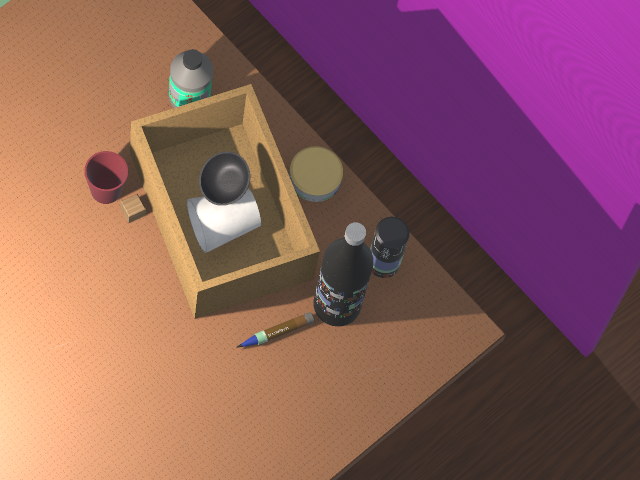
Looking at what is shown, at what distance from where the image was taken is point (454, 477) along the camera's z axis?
4.679 meters

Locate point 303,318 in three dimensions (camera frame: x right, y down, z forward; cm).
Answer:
(-2.6, 12.2, 396.8)

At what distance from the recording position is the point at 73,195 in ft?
13.228

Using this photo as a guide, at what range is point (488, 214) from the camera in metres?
4.726

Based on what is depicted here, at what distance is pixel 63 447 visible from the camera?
3.876m

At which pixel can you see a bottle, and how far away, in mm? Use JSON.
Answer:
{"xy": [190, 78], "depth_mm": 4004}

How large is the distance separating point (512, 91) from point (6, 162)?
873 mm

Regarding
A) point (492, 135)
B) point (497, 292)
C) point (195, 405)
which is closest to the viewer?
point (195, 405)

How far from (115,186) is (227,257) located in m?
0.213

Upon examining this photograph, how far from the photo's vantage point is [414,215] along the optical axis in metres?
4.868

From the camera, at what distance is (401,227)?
154.05 inches

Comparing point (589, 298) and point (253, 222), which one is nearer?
point (253, 222)

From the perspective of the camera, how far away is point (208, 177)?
397.1 cm

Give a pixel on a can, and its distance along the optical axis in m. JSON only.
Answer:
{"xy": [389, 246], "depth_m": 3.902}

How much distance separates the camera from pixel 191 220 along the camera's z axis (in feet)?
13.182

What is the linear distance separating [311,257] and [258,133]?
23.0 centimetres

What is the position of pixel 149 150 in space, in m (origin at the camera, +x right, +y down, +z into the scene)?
(-0.264, -0.139, 3.941)

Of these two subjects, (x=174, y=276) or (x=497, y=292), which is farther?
(x=497, y=292)

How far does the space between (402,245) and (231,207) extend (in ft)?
0.904
